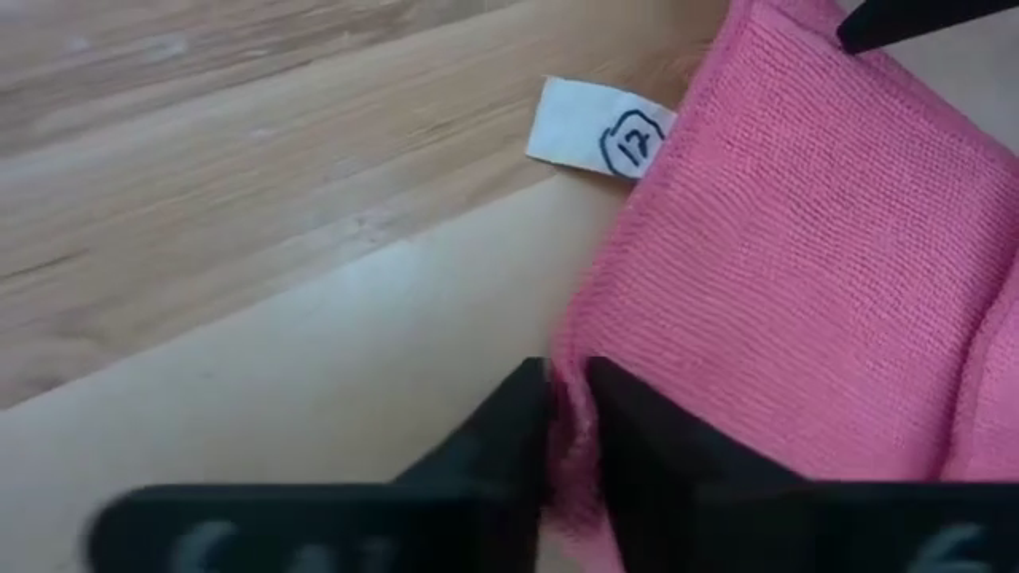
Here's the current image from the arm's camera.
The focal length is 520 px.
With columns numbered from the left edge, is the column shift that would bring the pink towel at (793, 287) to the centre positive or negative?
negative

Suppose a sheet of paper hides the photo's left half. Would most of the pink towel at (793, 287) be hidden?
no

